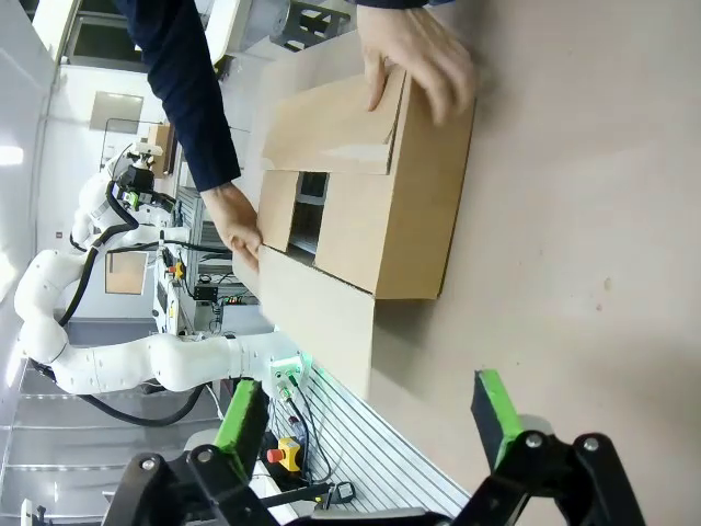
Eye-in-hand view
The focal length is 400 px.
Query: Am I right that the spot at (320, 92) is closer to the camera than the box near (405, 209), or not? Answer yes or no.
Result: no
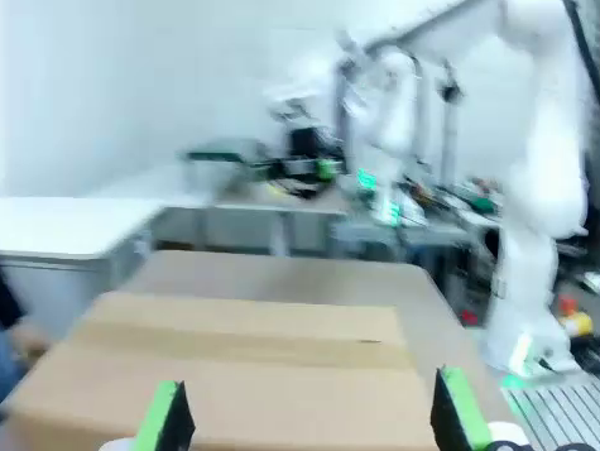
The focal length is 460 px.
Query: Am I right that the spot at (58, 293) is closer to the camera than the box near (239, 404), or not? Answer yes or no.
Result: no
